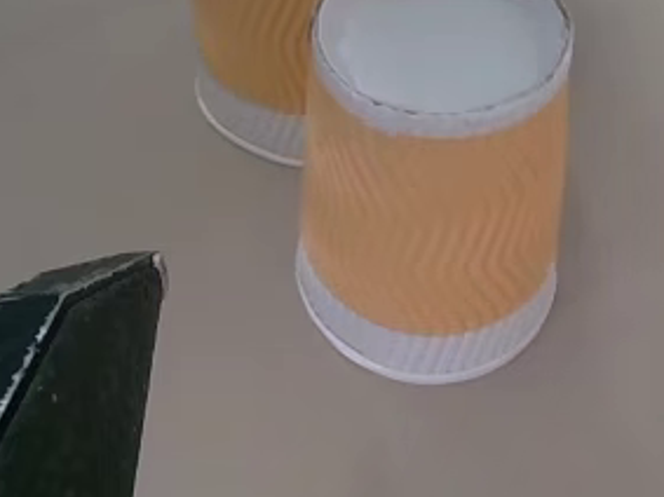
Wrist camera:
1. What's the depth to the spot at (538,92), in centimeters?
19.1 cm.
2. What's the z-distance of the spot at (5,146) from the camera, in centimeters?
28.1 cm.
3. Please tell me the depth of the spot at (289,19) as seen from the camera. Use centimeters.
24.7 cm.
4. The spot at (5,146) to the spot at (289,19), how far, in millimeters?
97 mm.
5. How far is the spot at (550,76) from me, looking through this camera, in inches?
7.6 in.
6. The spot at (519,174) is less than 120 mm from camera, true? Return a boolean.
False
